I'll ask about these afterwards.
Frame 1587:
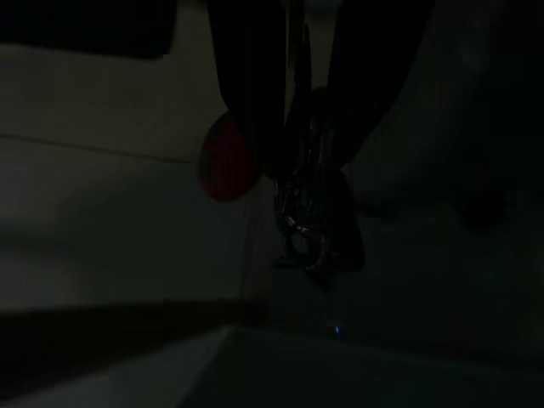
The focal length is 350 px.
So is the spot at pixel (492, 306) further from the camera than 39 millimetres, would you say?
yes
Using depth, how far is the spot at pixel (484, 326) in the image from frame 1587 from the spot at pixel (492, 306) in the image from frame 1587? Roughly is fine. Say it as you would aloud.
six millimetres
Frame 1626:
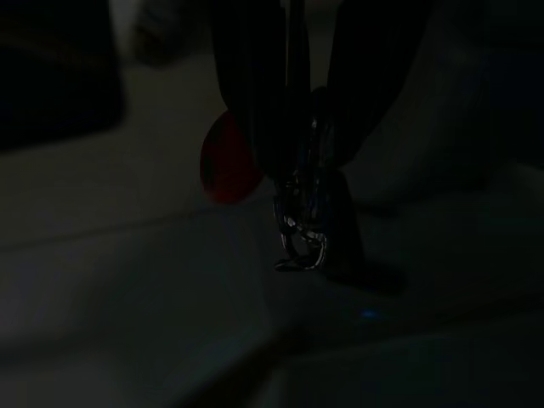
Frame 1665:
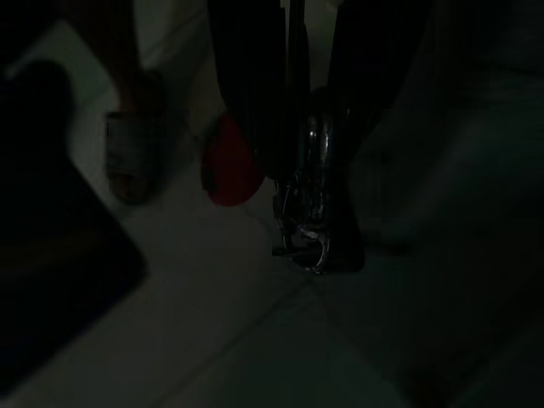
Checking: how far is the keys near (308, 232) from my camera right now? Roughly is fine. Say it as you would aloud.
seventy-four millimetres
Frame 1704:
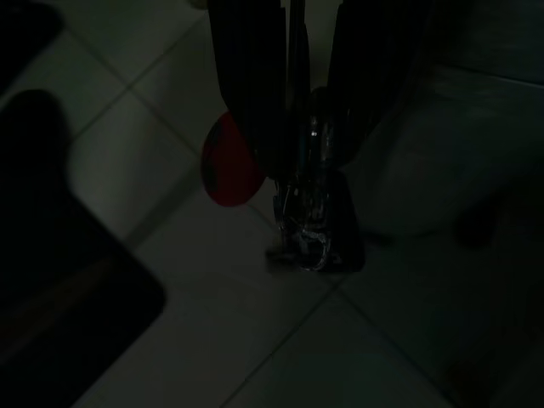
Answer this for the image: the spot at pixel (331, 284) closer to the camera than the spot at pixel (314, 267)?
no
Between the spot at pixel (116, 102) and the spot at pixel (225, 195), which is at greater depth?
the spot at pixel (116, 102)
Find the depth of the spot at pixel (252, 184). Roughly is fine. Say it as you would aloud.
one hundred fourteen millimetres
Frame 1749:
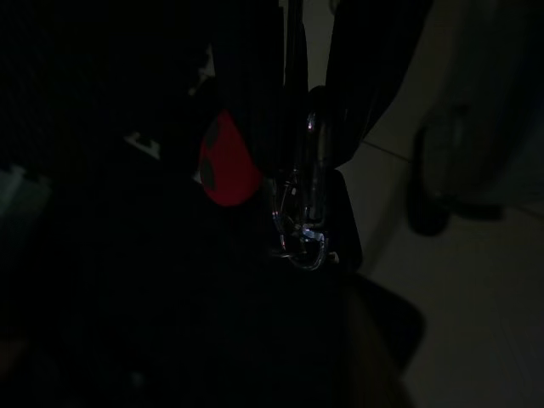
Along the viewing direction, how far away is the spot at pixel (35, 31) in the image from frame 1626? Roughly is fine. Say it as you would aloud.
fifty-six millimetres
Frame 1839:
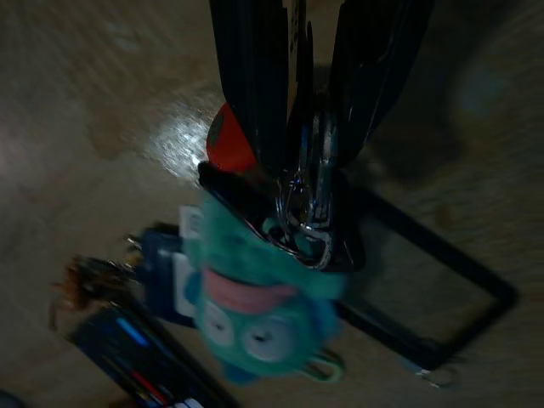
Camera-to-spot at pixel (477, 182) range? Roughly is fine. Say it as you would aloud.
one hundred sixty-two millimetres
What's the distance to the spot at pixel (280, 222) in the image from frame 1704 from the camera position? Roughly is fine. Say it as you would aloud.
one hundred four millimetres
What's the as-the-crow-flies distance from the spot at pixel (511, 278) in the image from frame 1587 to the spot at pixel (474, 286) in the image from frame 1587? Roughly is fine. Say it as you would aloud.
nine millimetres
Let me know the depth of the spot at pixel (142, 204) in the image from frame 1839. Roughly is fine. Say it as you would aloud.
two hundred six millimetres
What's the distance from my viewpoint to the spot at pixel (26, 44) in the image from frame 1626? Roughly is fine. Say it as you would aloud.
fifty-eight millimetres
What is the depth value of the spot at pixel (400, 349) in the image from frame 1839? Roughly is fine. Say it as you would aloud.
two hundred millimetres
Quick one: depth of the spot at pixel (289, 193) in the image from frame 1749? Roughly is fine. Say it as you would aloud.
ninety-two millimetres
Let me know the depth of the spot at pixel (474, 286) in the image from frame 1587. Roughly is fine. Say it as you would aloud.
ninety-six millimetres
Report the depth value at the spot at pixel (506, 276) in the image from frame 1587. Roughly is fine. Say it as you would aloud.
ninety-four millimetres
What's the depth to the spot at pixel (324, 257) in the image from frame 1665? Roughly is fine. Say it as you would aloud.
seventy-six millimetres
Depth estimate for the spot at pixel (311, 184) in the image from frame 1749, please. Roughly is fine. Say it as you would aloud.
eighty-eight millimetres
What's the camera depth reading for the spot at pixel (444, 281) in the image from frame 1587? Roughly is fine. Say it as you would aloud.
ninety-nine millimetres
